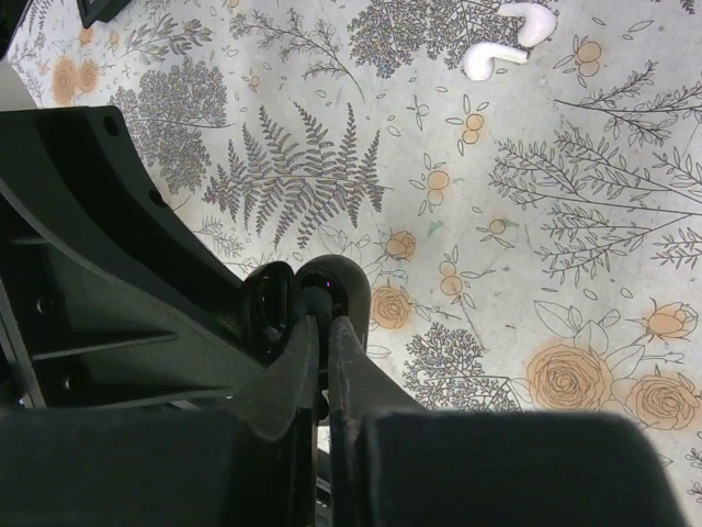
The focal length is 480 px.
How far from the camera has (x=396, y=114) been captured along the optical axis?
0.29m

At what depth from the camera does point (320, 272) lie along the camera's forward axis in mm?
158

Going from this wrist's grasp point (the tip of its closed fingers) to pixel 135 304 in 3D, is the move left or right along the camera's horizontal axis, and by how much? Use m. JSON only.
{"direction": "left", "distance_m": 0.063}

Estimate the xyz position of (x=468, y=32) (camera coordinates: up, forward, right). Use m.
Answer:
(0.126, 0.262, 0.064)

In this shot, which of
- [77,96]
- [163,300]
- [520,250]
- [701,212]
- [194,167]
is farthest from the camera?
[77,96]

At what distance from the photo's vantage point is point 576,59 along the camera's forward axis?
238 mm

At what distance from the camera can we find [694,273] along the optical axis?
22.1 cm

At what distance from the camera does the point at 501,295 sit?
0.26 meters

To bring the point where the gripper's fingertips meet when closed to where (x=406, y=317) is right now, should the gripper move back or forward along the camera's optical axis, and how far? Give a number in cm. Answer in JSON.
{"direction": "forward", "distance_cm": 14.4}

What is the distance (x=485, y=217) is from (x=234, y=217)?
18.6 centimetres

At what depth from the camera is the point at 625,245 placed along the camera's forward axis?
0.766 ft

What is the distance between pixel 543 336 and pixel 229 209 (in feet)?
0.77

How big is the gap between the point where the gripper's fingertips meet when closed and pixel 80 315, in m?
0.09

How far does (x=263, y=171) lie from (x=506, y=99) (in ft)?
0.55

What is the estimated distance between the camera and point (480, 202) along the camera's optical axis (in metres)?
0.27

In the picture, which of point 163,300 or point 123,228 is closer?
point 163,300

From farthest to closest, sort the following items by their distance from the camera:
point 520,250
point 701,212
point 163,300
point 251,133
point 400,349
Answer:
point 251,133, point 400,349, point 520,250, point 701,212, point 163,300

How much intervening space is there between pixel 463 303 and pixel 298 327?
16.3 cm

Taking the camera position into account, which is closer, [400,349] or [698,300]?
[698,300]

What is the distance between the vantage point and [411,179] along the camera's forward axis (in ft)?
0.93

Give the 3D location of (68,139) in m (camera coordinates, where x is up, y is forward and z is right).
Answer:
(0.046, 0.169, -0.104)

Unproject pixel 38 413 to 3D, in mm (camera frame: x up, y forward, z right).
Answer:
(-11, 33, -22)

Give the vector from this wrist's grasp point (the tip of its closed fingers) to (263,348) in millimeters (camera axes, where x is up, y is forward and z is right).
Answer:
(-9, 13, -22)

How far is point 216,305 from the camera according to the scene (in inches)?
6.91

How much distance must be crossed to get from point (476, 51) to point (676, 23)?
8.6cm

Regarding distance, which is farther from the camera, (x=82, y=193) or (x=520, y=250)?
(x=520, y=250)

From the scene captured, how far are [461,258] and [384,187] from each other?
0.06m
